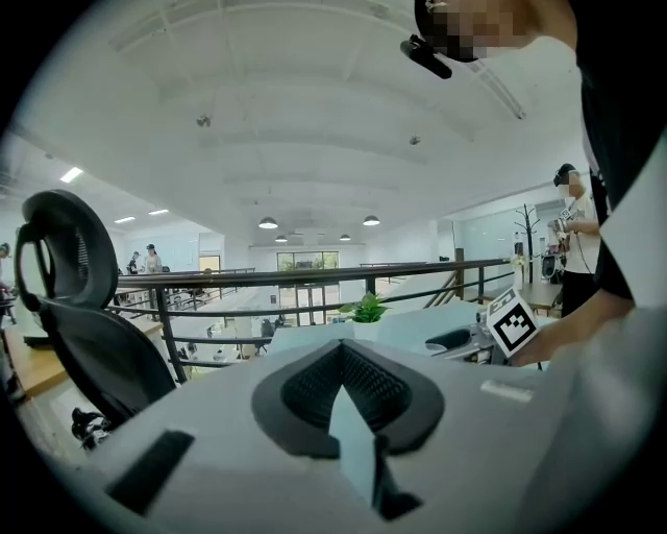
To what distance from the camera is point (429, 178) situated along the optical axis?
3.636 metres

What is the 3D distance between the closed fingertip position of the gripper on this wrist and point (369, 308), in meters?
0.438

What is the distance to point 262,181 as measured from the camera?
4027mm

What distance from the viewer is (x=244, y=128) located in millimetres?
2139

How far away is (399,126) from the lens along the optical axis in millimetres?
2390

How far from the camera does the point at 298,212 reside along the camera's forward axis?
588.0 cm

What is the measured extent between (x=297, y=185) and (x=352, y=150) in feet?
6.547

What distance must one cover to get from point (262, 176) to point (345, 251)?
4256 millimetres

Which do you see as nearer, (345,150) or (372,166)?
(345,150)

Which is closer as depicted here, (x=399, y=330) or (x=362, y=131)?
(x=399, y=330)

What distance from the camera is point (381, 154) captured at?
330.4 centimetres

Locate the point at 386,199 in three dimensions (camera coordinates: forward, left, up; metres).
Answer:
(5.495, -1.757, 2.392)

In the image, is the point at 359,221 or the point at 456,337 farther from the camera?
the point at 359,221

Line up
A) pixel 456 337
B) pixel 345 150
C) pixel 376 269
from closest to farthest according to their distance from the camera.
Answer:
pixel 456 337 < pixel 376 269 < pixel 345 150

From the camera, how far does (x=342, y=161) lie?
3.538 m

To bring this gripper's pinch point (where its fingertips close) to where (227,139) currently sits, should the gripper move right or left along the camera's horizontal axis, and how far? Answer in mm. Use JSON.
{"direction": "left", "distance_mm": 2227}

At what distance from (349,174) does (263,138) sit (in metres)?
2.465

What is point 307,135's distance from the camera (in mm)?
2623

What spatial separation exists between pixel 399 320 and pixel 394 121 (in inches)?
134.46

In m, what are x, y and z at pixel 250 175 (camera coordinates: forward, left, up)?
(3.656, 2.421, 2.421)

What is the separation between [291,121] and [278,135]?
43.2 centimetres

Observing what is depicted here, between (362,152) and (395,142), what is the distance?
80.0 cm

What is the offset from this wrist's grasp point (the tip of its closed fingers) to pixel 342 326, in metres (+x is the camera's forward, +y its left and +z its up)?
(0.628, -0.009, -0.256)

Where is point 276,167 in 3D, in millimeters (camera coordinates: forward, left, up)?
(3531, 1603, 2490)

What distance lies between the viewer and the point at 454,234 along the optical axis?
4476 millimetres

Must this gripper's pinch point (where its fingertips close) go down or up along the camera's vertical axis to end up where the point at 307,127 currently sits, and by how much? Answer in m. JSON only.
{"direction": "up", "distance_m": 2.664}

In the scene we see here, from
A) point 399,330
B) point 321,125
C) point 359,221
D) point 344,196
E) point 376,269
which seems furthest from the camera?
point 359,221
